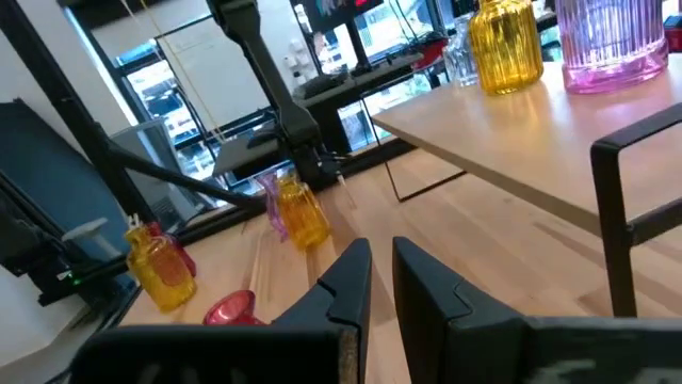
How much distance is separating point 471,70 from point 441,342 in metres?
0.439

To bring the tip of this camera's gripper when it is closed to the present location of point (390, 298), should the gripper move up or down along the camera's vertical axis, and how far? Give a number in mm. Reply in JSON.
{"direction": "down", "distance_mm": 93}

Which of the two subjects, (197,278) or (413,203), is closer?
(413,203)

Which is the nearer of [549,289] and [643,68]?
[643,68]

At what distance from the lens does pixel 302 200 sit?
519 millimetres

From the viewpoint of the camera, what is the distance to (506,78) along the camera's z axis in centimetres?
34.3

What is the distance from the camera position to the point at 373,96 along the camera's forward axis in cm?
115.1

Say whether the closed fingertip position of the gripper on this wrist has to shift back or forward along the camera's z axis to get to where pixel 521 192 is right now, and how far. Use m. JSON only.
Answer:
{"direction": "forward", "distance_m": 0.079}

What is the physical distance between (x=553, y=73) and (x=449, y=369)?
15.01 inches

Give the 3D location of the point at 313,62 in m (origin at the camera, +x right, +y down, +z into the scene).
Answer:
(-0.325, -1.222, 3.236)

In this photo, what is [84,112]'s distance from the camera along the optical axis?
0.643 meters

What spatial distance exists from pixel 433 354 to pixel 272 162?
1.082 meters

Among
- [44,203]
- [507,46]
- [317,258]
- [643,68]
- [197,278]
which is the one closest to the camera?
[643,68]

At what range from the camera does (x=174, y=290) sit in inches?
20.38

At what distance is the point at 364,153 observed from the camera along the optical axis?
81.4cm

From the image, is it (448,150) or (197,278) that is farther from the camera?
(197,278)

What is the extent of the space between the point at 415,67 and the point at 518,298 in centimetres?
104.3

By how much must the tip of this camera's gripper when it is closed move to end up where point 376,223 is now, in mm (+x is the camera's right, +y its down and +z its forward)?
(33, 28, 419)

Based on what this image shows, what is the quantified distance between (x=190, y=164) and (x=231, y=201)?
313.0 cm

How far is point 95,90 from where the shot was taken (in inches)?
117.00

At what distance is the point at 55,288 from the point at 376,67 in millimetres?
1082

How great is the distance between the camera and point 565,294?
0.289 m

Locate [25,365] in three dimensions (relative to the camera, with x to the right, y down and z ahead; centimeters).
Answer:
(-233.7, 124.5, 247.8)

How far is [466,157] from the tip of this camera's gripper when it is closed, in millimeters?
160

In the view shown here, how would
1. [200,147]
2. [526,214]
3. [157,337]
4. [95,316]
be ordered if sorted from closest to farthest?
[157,337] < [526,214] < [95,316] < [200,147]

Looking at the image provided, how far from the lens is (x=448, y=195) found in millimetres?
521

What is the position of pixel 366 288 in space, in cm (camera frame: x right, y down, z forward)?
(0.4, 2.0, 7.3)
